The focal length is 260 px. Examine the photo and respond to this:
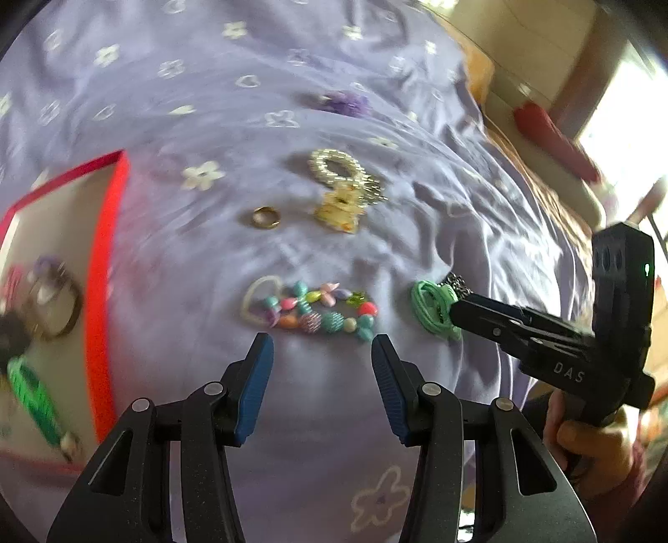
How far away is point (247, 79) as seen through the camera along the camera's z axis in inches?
13.18

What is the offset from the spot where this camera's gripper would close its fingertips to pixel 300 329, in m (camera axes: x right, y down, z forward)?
(-0.013, 0.000, 0.031)

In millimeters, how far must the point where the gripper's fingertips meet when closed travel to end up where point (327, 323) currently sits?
32

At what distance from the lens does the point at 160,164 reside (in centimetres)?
21.9

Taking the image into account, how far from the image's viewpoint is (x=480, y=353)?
17.5cm

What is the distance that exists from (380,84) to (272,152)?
1.348ft

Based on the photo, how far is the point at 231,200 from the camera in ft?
0.70

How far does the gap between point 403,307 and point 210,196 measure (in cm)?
19.0

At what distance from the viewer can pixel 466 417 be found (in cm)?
6.1

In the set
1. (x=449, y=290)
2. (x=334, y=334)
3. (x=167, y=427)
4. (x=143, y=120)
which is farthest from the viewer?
(x=143, y=120)

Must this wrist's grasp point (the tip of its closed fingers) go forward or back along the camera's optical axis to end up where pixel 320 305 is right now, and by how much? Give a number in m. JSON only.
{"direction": "forward", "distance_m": 0.045}

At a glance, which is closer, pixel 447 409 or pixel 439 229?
pixel 447 409

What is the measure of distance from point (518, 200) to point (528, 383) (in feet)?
1.55

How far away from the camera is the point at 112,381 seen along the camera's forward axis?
0.368 ft

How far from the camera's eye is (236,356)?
144 mm

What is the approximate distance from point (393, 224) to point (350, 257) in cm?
6.6

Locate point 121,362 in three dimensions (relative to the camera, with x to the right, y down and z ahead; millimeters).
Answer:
(-128, 56, 121)

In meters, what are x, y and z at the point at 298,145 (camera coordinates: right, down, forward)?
(-0.027, -0.149, 0.269)

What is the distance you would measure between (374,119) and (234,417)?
1.494 feet

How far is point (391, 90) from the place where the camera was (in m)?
0.47

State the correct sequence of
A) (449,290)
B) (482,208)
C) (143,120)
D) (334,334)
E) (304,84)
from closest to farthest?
(334,334) < (449,290) < (143,120) < (482,208) < (304,84)

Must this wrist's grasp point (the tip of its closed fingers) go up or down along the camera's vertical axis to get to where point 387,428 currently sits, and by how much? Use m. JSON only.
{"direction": "down", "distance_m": 0.052}

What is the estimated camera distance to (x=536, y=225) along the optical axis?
426mm

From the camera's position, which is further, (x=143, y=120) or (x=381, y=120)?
(x=381, y=120)

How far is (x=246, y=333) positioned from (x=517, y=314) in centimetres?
20.2

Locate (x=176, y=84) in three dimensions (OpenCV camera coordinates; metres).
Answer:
(-0.238, -0.312, 0.284)

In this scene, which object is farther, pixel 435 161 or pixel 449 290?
pixel 435 161
